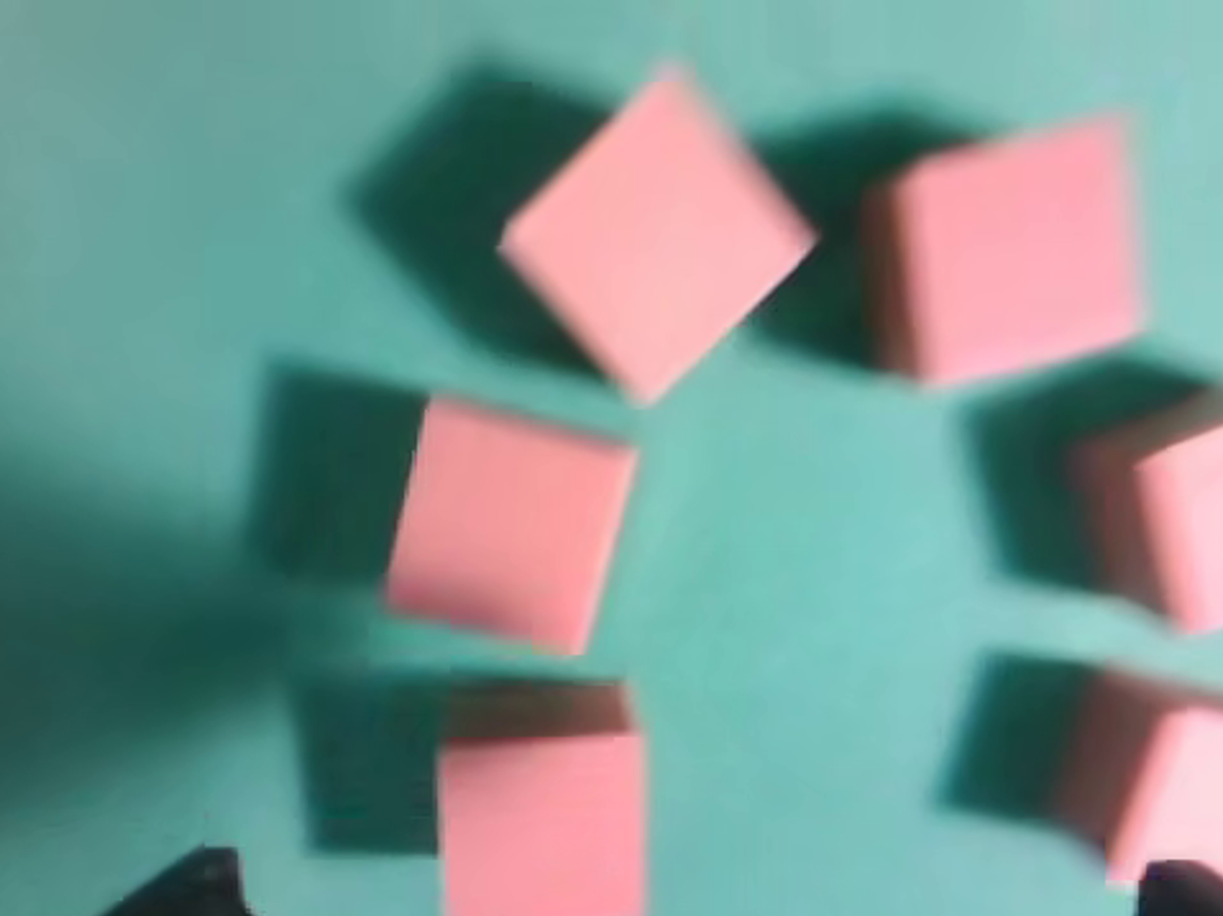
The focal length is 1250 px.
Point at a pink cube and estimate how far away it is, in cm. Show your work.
Position in the image: (663, 231)
Opposite edges: (579, 153), (737, 324)
Size in the image = √((737 - 579)² + (324 - 153)²) = 233 px
Physical size ≈ 3.5 cm
Distance = focal length × physical size / size in the image = 1250 × 3.5 / 233 = 18.8 cm
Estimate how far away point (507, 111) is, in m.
0.218
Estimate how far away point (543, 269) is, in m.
0.193
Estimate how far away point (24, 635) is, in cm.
22.0
